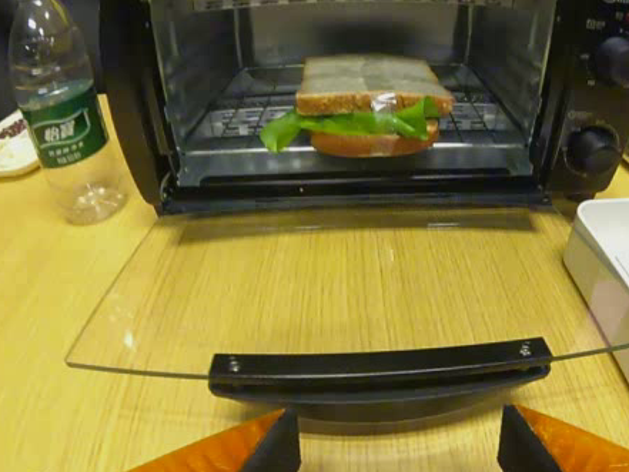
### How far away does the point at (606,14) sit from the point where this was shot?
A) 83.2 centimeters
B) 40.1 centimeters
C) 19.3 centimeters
C

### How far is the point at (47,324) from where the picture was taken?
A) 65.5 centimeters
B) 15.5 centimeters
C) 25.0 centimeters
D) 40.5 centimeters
C

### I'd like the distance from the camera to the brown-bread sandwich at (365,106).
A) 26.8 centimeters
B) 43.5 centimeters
A

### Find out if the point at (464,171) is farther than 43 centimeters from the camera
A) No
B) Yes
A

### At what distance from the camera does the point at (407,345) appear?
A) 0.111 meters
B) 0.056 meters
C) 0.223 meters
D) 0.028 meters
C

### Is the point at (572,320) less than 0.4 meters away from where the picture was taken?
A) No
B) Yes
B

